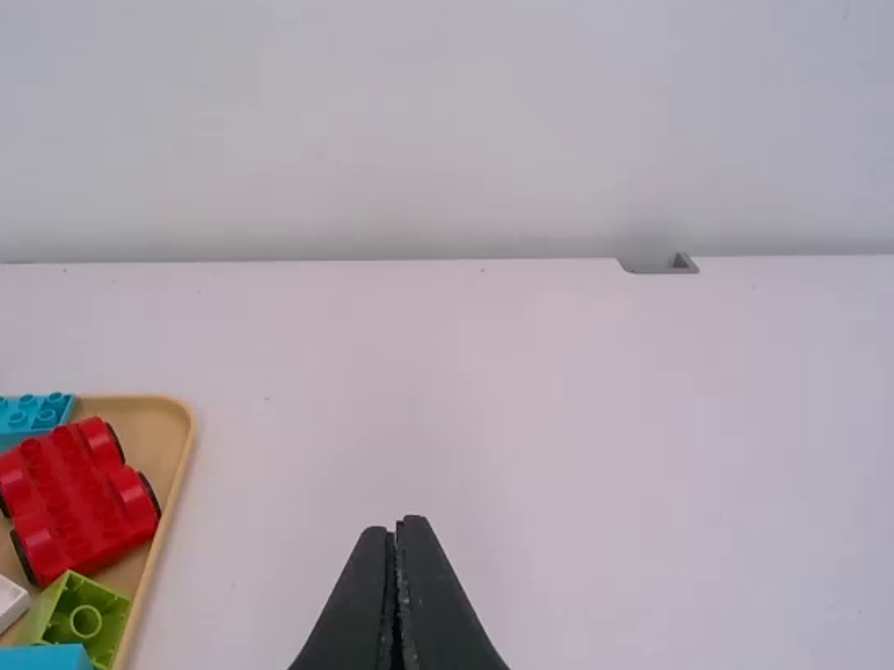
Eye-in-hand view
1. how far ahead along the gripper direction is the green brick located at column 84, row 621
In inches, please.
4.3 inches
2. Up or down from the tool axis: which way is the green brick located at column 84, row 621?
Down
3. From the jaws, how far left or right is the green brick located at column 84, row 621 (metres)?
Left: 0.128 metres
